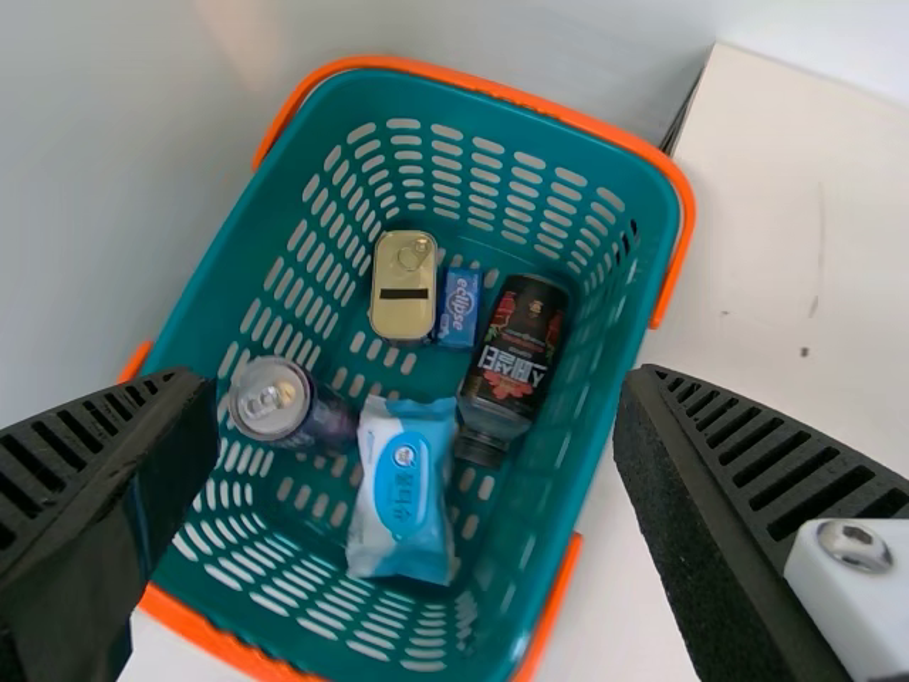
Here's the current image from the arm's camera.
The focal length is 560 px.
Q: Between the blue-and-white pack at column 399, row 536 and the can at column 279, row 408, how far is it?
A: 14.4 cm
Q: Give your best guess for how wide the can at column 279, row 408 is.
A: 4.8 cm
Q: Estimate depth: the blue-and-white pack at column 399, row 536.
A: 42.2 cm
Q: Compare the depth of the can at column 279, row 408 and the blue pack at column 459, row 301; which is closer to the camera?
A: the can
